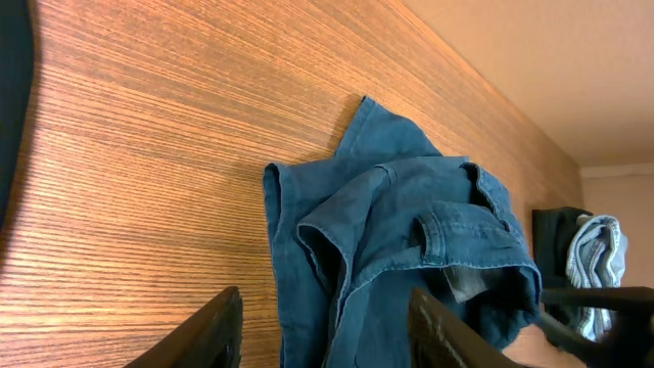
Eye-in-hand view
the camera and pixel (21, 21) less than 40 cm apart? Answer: yes
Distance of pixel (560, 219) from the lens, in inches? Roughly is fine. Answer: 23 in
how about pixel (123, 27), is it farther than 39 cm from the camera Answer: no
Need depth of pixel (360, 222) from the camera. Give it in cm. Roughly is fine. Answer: 22 cm
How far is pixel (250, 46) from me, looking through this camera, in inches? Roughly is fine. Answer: 10 in
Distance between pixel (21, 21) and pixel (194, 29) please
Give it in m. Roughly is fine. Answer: 0.09 m
